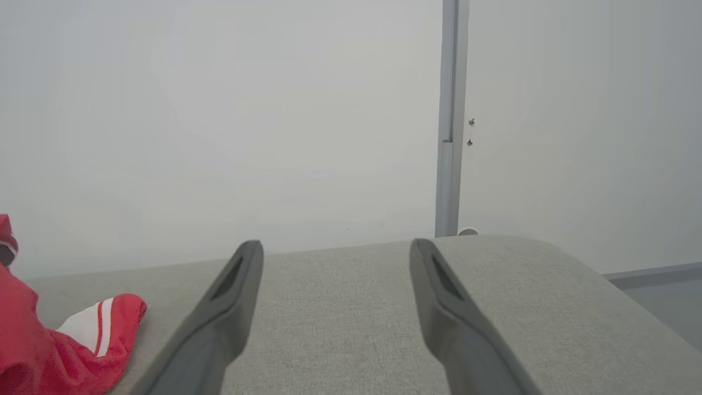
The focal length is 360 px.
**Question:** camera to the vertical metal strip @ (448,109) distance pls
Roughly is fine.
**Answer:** 66 centimetres.

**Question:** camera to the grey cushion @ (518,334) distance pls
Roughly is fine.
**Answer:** 33 centimetres.

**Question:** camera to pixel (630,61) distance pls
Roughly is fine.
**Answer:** 70 centimetres.

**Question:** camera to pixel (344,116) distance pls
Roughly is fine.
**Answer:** 60 centimetres.

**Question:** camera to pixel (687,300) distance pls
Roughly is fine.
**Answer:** 93 centimetres.

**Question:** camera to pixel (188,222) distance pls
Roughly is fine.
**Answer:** 61 centimetres.

